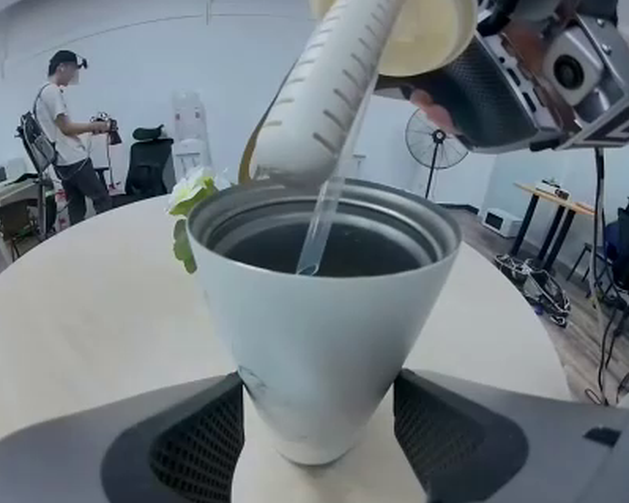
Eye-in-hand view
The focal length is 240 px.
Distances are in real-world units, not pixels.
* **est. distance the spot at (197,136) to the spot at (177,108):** 1.1ft
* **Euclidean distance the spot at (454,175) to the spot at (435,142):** 2.6ft
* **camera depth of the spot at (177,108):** 6.2ft
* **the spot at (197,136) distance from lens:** 6.7ft
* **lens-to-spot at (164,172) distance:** 6.5ft
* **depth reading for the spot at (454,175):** 10.0ft
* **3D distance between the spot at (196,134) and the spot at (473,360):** 8.4ft
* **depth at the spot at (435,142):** 8.3ft
